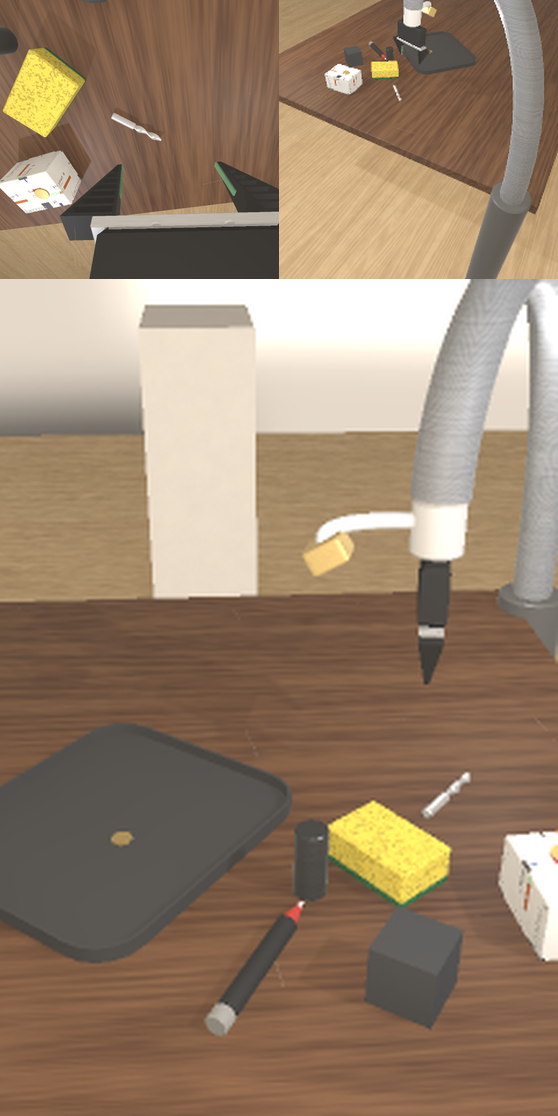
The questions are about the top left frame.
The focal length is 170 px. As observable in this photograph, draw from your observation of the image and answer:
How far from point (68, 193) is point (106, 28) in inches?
9.38

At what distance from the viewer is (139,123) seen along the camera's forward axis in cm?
25.6

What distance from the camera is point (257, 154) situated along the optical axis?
283mm

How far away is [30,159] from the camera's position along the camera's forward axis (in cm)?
28.7

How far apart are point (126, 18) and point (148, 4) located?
0.089ft

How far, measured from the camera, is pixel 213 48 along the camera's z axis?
205 millimetres

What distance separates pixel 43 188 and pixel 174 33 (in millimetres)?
273

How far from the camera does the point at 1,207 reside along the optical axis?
1.192 feet

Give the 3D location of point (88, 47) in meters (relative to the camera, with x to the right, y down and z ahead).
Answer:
(-0.062, -0.110, 0.204)

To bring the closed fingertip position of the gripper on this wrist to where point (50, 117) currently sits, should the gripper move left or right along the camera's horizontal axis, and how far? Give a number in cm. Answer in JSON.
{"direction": "left", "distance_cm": 13.5}

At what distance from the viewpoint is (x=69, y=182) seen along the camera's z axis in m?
0.278

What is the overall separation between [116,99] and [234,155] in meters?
0.207

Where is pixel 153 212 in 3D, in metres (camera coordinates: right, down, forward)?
(0.122, 0.648, 1.518)

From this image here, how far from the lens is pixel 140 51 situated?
206mm

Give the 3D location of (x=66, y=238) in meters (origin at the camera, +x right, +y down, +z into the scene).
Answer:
(-0.772, 1.035, 1.760)

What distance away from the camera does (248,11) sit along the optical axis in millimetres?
187

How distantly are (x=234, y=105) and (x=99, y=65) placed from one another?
187mm

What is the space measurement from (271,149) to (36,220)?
1.596 feet

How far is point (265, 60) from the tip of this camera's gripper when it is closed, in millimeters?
188

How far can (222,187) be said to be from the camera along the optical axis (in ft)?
1.057
